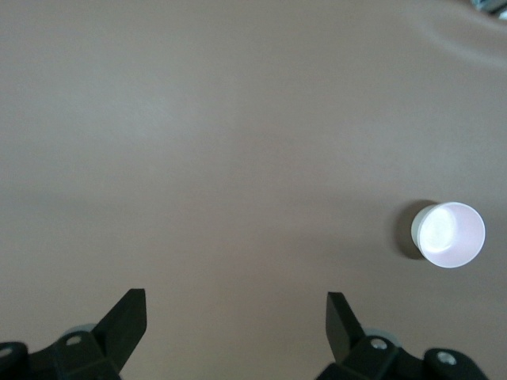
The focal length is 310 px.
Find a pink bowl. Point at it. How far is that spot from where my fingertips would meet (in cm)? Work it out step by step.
Where the fingertips would meet: at (236, 309), depth ≈ 16.4 cm
Pink bowl: at (449, 234), depth ≈ 57.1 cm
Ahead = object depth - fingertip depth = 57.1 - 16.4 = 40.7 cm
Right of the fingertips ≈ 37.3 cm
Down from the fingertips ≈ 1.5 cm
Total distance = √(ahead² + right² + down²) = √(40.7² + 37.3² + 1.5²) = 55.2 cm
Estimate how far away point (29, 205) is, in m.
0.578
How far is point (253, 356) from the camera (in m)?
0.623
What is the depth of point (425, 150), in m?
0.578
